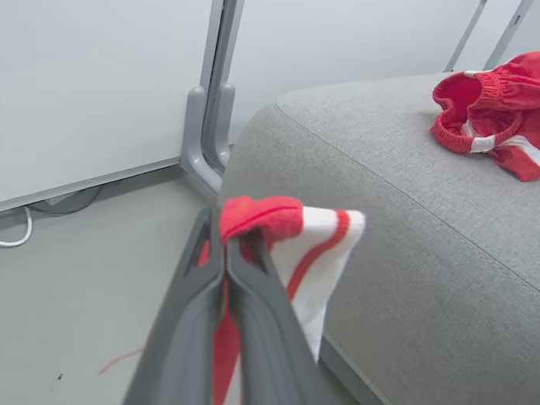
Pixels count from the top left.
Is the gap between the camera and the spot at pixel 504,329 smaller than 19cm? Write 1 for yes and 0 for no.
0

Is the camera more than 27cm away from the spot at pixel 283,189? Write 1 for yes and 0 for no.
1

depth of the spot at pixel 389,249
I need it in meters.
0.407m.

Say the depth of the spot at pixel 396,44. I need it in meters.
The camera is 1.160m from the spot at pixel 396,44.

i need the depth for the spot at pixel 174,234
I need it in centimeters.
75.2cm.

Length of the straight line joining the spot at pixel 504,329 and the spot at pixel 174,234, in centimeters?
56.7cm

